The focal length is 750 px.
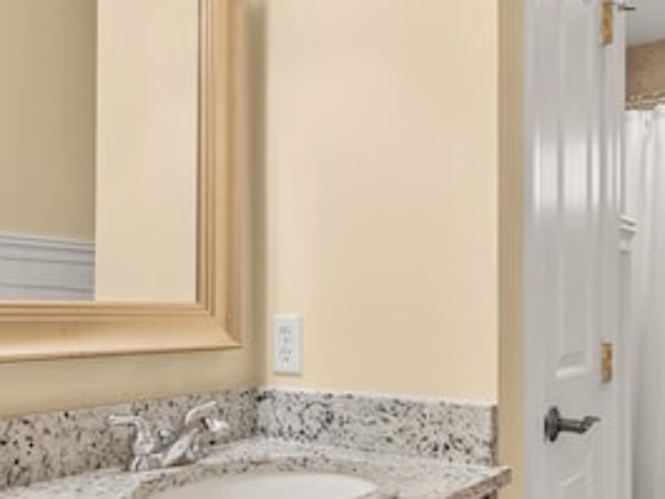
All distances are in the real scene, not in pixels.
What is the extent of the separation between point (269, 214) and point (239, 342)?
0.85ft

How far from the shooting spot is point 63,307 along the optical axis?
3.77ft

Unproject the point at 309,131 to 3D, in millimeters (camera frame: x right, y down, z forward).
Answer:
(-40, -215, 1455)

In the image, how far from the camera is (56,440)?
3.59ft

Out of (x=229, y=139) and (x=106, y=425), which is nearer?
(x=106, y=425)

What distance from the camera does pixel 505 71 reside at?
1.26m

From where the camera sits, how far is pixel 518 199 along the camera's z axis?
1281mm

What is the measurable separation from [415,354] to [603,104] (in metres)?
0.83

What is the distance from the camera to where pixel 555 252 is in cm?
143

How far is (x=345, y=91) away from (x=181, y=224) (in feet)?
1.26

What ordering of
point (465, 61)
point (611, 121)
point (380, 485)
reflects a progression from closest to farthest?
point (380, 485), point (465, 61), point (611, 121)

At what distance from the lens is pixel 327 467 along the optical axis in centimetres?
119

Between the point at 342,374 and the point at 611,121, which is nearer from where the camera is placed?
the point at 342,374

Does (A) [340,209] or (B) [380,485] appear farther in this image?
(A) [340,209]

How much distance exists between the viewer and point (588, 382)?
1.57 metres

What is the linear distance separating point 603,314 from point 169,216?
97cm

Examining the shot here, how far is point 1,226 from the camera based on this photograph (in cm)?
112

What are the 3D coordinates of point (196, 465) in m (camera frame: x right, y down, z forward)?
(-0.22, 0.35, 1.17)

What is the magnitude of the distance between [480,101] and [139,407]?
29.7 inches

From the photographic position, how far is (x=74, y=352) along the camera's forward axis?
114cm

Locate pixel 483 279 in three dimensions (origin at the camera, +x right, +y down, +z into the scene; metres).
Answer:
(0.25, 0.05, 1.22)

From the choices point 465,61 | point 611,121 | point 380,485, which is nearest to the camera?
point 380,485

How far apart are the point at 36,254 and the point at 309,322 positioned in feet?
1.64
